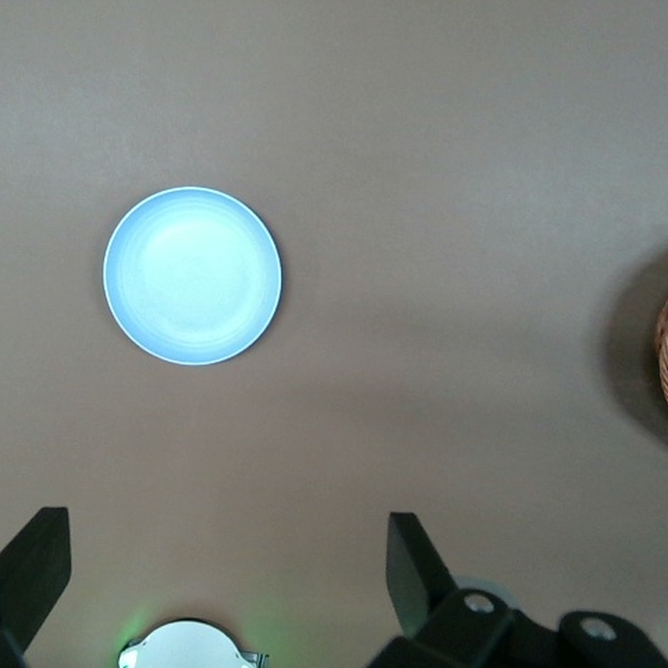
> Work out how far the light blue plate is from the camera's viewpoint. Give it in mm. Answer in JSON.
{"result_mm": 617}
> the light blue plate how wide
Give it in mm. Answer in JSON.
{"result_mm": 197}
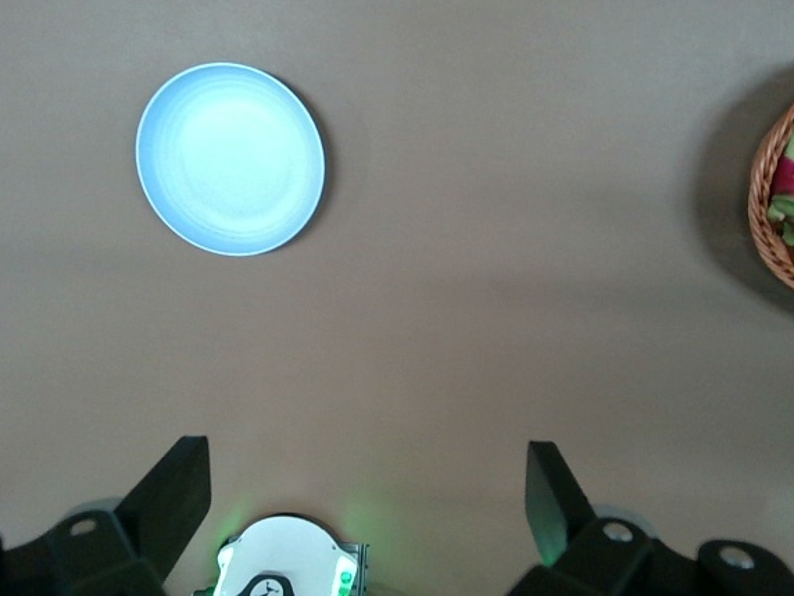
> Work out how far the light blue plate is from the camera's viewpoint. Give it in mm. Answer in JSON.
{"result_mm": 575}
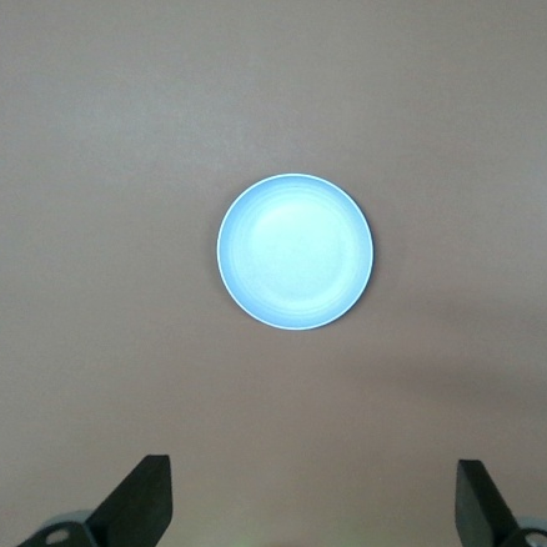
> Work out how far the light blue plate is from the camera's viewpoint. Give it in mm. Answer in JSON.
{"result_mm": 634}
